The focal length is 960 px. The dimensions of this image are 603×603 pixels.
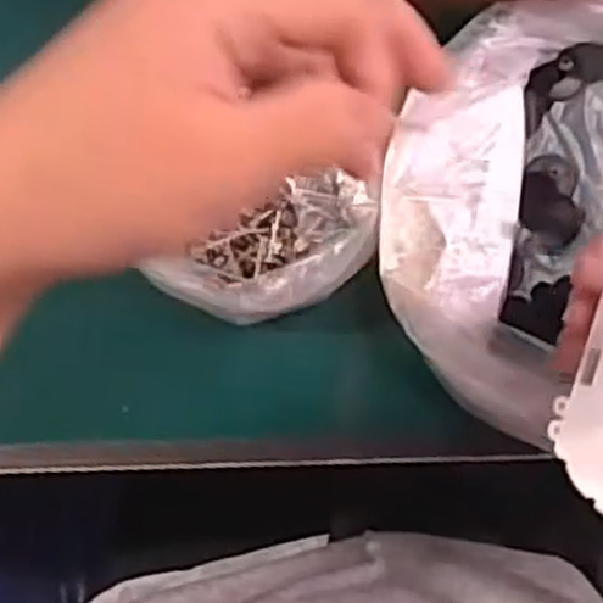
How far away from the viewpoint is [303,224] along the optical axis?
0.35m

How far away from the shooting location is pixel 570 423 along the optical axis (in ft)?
0.92

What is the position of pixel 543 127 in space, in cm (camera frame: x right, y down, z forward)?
(9.3, -6.7, 36.1)

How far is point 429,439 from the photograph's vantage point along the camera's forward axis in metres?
0.36

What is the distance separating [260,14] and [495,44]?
0.14 metres

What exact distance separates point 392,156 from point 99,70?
14.3cm

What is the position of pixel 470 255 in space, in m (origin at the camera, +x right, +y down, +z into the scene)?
(0.059, -0.016, 0.330)

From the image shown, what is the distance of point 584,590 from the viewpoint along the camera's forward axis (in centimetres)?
37.1

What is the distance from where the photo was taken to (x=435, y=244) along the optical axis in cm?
33.0

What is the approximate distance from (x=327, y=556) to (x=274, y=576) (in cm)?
2.4

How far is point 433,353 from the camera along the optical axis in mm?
335

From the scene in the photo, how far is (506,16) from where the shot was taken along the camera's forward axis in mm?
335

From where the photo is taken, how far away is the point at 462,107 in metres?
0.33

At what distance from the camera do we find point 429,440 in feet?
1.18

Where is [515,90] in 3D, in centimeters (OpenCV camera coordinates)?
(7.5, -7.4, 33.2)
